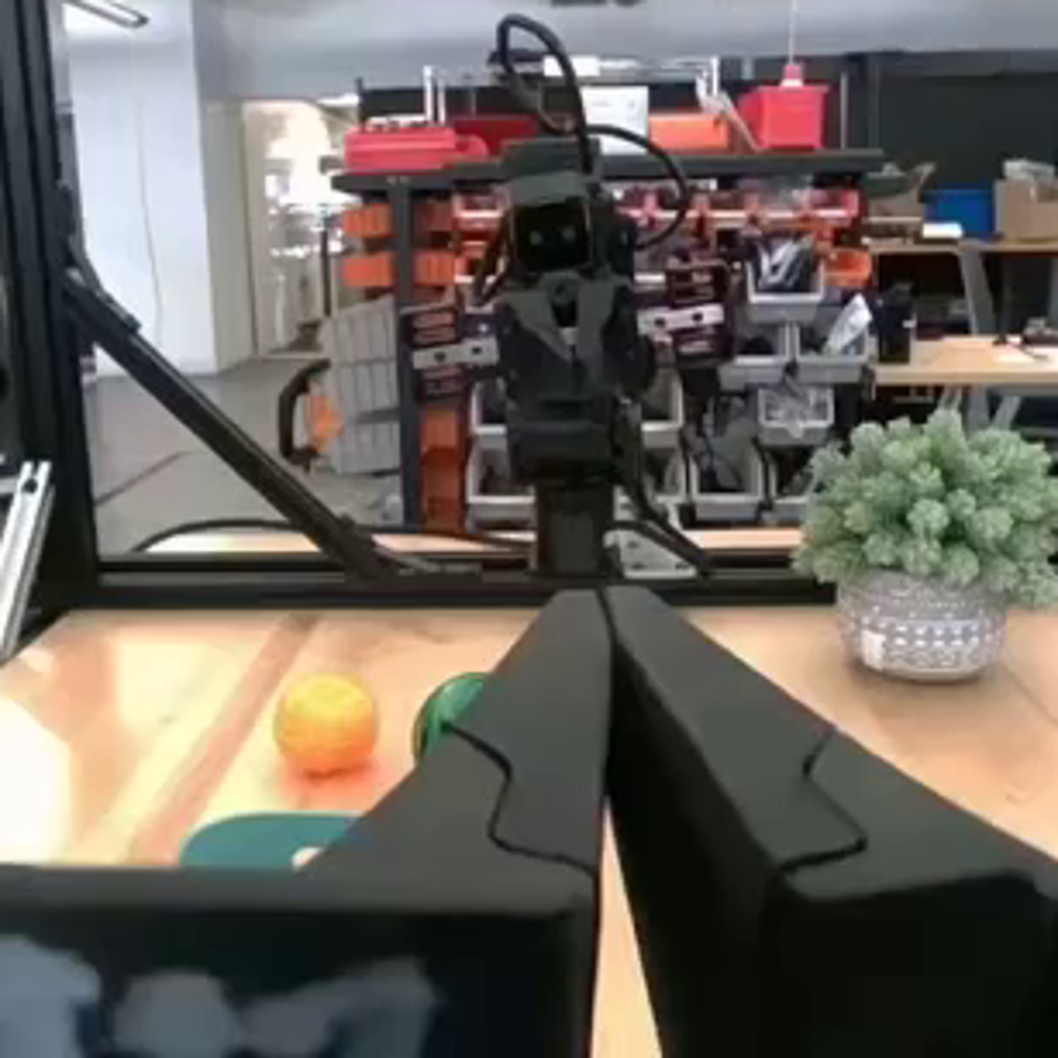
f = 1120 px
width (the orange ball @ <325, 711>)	4.7cm
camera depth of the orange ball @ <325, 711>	53.3cm
